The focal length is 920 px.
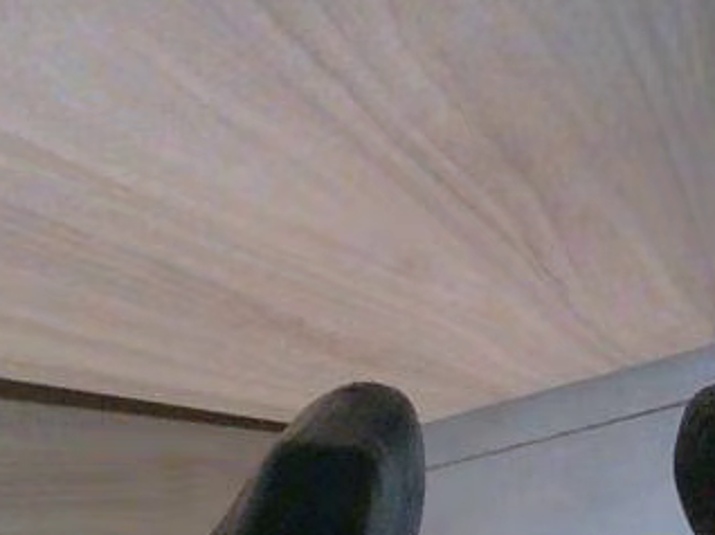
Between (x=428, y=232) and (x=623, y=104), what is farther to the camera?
(x=428, y=232)

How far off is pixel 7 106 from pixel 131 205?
0.214ft

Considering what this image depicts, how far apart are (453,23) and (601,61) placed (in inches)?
2.13

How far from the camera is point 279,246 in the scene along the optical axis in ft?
1.12

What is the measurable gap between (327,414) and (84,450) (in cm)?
42.1

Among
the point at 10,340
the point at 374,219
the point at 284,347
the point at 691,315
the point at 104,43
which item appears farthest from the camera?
the point at 691,315

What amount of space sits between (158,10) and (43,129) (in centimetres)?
5.8

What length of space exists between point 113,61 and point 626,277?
1.042 feet

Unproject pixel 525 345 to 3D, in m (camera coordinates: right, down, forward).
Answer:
(0.105, 0.048, 0.565)

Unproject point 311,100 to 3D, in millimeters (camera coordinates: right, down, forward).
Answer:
(-11, -43, 245)

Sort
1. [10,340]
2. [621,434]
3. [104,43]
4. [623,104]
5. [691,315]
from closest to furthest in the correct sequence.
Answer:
[104,43] → [623,104] → [10,340] → [691,315] → [621,434]

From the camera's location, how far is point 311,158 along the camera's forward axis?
0.28 meters

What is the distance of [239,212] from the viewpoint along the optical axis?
1.011 ft

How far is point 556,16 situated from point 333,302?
21.3 cm

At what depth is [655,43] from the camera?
0.25m

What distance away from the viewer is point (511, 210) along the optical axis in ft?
1.14

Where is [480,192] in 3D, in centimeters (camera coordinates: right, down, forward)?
(4.4, -2.7, 32.6)

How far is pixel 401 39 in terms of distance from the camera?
22.4 cm

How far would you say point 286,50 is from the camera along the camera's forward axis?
221mm

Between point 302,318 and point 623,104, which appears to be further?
point 302,318

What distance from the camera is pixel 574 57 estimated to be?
24.6cm

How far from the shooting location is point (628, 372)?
2.282 ft

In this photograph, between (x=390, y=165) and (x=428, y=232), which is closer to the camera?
(x=390, y=165)
